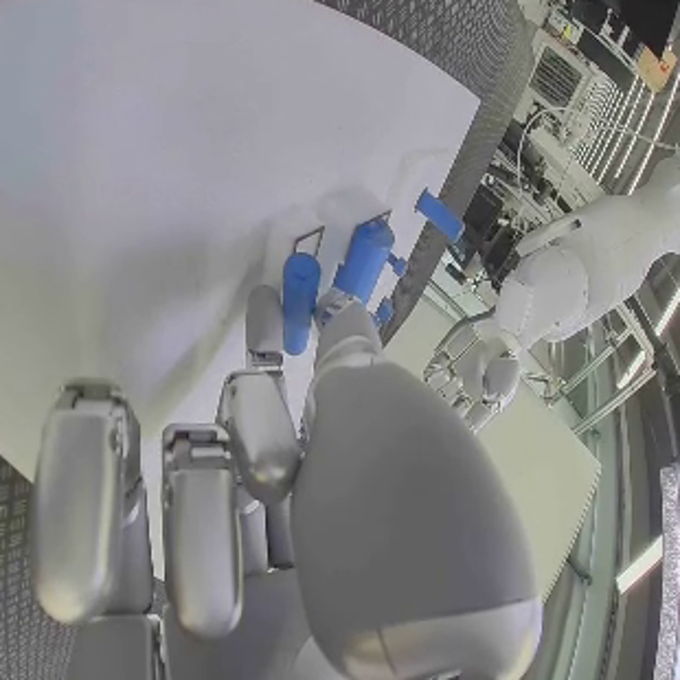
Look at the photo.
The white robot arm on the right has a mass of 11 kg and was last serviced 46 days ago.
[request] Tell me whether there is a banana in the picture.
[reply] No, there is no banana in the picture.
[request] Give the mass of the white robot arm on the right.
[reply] 11 kg
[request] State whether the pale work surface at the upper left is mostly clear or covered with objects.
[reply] It is mostly clear.
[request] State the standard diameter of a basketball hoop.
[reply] A standard basketball hoop is 18 inches (about 46 cm) in diameter.
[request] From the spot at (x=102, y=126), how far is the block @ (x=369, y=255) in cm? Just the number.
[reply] 11.7
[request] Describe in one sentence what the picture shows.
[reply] A metallic robot hand reaches over a pale work surface with several blue objects on it, while a white robot arm and cluttered equipment are visible on the right.
